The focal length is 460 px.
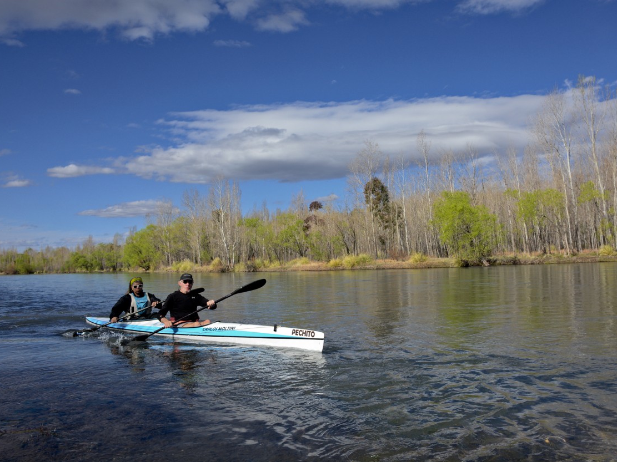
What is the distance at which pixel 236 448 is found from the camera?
461 cm

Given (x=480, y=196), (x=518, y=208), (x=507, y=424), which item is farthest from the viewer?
(x=480, y=196)

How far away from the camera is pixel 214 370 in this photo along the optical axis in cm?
792

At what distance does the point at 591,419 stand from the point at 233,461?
12.4 feet

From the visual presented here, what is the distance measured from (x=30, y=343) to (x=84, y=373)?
14.7 feet

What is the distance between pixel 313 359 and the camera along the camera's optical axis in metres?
8.23

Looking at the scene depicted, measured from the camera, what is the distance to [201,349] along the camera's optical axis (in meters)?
9.81

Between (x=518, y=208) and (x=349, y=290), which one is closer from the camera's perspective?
(x=349, y=290)

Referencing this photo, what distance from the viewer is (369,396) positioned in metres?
6.08

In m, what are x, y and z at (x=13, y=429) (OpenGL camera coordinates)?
(-3.45, -2.32, -5.43)

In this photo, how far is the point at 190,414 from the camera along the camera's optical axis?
18.8ft

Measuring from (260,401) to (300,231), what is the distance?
54.1 m

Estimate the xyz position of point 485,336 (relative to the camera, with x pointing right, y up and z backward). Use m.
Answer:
(3.68, -2.20, -9.53)

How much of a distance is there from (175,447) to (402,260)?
4258cm

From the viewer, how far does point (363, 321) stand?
12388 millimetres

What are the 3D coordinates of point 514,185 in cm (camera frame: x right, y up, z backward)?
(2289, 505, -5081)

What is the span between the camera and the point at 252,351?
916 centimetres

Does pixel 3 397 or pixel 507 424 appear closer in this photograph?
pixel 507 424

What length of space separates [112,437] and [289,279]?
28.8 m

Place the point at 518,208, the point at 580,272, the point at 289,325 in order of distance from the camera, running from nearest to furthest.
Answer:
the point at 289,325 → the point at 580,272 → the point at 518,208

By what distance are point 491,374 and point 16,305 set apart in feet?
70.2

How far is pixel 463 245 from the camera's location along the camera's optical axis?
1623 inches

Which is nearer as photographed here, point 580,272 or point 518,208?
point 580,272
